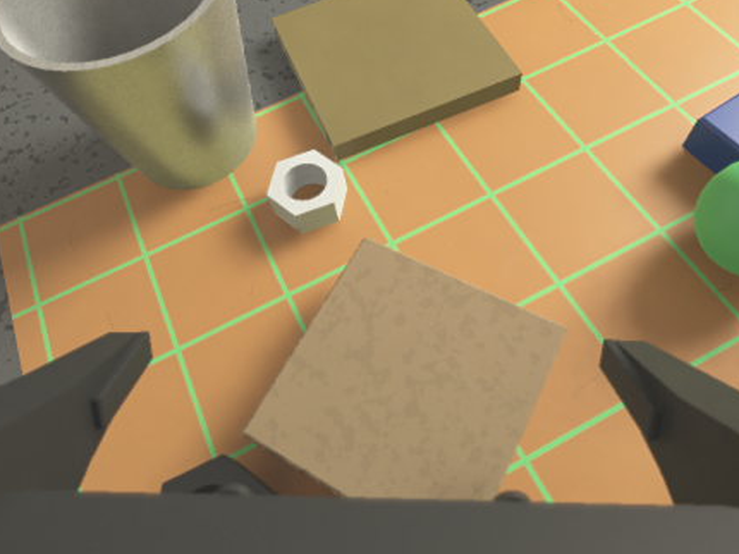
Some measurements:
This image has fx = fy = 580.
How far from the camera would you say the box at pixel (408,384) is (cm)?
17.0

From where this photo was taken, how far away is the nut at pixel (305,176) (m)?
0.225

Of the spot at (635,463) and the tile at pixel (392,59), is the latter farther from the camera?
Yes.

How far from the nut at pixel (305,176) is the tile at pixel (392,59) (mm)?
65

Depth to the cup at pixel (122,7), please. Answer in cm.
21.5

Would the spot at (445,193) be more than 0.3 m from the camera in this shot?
No.

